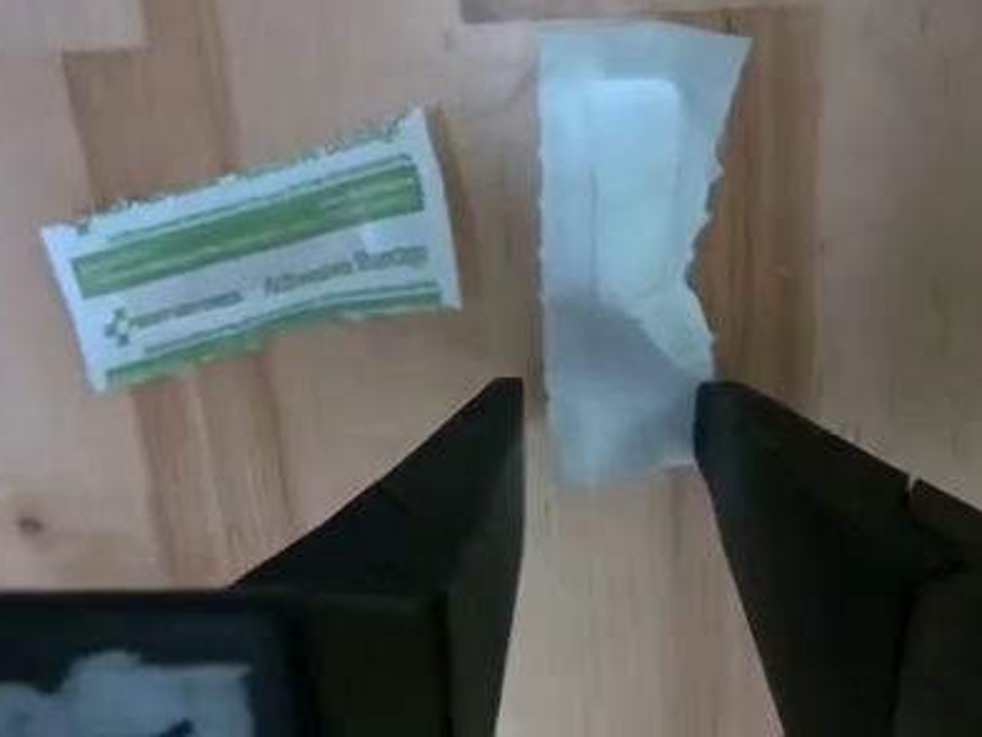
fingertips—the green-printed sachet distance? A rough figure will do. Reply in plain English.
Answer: The distance from the fingertips to the green-printed sachet is 5 centimetres.
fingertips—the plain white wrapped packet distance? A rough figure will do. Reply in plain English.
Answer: The distance from the fingertips to the plain white wrapped packet is 3 centimetres.
